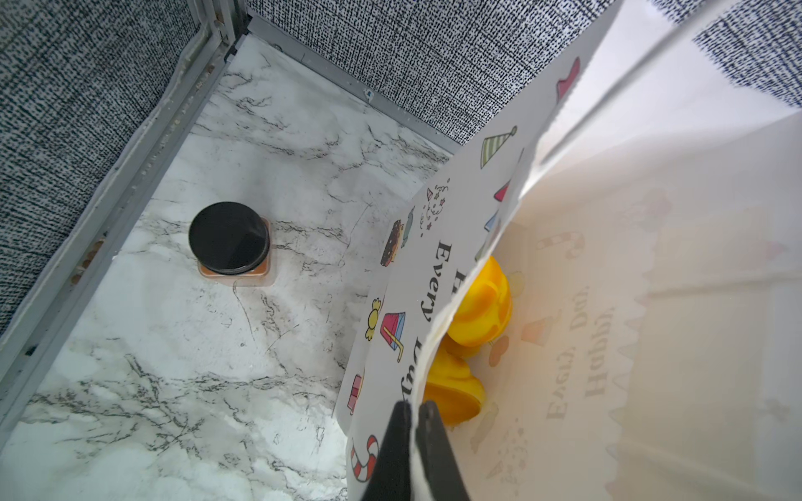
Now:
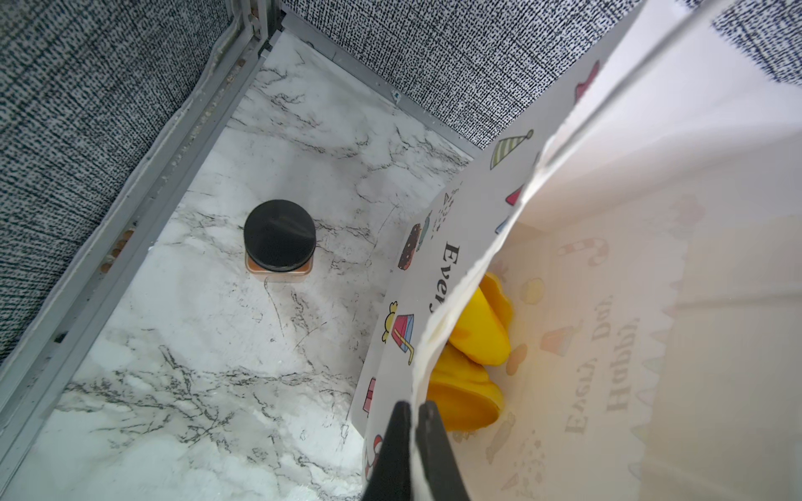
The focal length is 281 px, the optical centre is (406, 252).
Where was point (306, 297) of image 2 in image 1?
[277, 300]
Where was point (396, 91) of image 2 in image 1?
[368, 90]
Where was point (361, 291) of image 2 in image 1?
[334, 292]
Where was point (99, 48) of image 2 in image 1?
[50, 60]
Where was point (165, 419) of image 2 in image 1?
[133, 427]
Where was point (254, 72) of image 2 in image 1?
[219, 77]
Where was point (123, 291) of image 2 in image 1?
[87, 302]
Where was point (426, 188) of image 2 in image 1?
[401, 185]
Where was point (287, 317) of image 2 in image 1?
[257, 320]
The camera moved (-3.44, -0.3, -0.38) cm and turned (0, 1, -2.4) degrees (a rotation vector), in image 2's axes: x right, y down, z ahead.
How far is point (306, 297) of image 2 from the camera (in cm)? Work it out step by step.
Match in image 1: (277, 300)
Lens distortion: small
With the camera's turn undone = (277, 300) rotated by (0, -1, 2.4) degrees = (269, 295)
Parallax in x = 269 - 306 = -37 px
Pixels from centre = 269 - 406 = -137 px
Depth = (focal length * move right - pixels from centre * move ahead) / parallax = (281 * (-3.44) - (-137) * (-0.38)) / (-37) = (-966.64 - 52.06) / (-37) = -1018.7 / (-37) = 27.5 cm
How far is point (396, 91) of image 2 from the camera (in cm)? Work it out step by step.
Match in image 1: (368, 90)
Lens distortion: small, but non-square pixels can throw off triangulation
Depth ≈ 37.1 cm
